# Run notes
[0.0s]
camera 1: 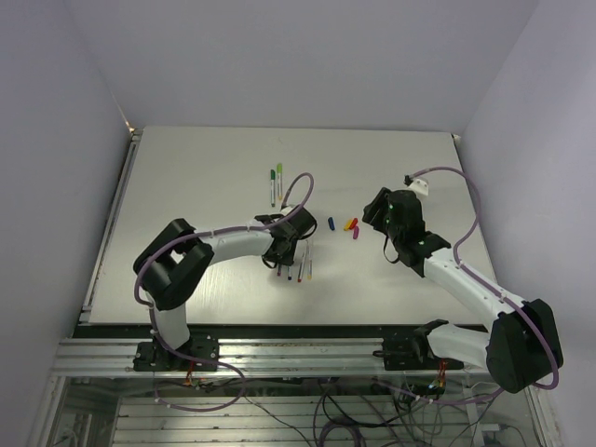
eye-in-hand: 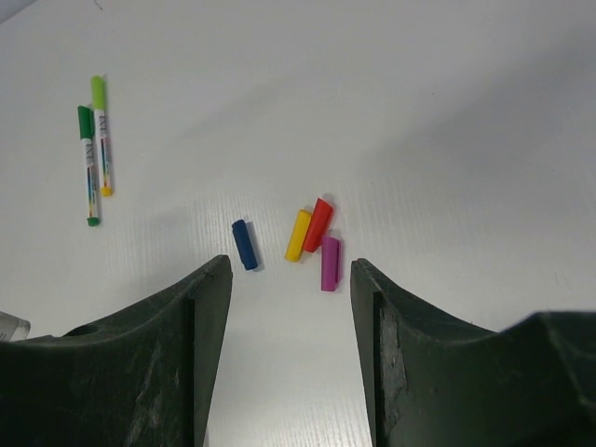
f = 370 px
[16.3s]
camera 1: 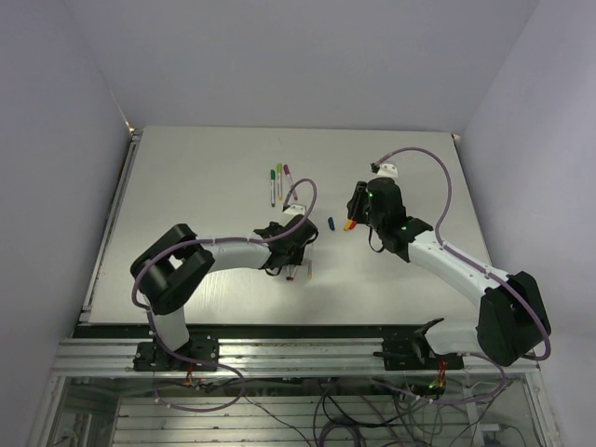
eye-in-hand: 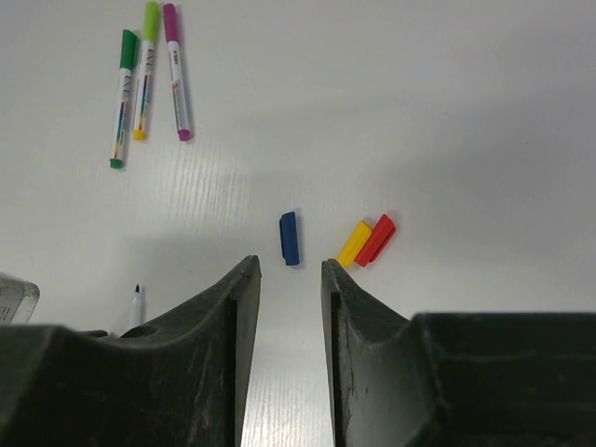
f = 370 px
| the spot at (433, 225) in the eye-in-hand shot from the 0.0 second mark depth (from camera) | 258 mm |
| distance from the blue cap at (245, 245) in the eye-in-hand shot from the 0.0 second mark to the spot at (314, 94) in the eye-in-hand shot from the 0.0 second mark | 139 mm |
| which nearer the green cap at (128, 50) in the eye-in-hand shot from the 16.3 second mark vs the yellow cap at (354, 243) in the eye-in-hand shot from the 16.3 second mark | the yellow cap |
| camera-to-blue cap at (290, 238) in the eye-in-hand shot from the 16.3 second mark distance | 289 mm |
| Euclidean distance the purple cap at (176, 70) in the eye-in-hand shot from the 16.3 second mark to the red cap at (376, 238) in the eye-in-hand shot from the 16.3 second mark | 241 mm |
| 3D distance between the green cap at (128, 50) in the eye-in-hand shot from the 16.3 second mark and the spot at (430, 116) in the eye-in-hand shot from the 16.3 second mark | 294 mm |
